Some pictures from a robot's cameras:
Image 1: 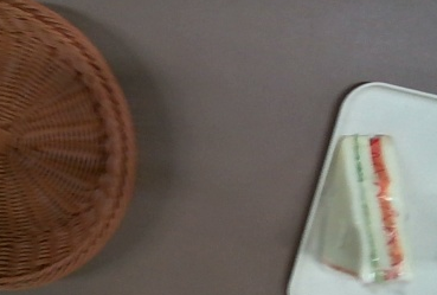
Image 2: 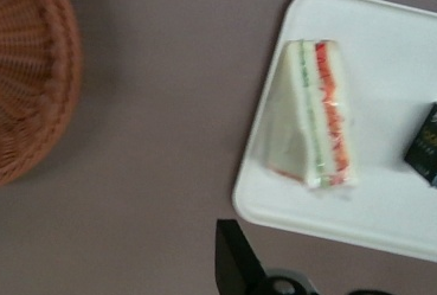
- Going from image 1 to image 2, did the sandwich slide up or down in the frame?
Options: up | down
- up
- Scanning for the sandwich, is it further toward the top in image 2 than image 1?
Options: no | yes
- yes
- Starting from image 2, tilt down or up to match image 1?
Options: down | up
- up
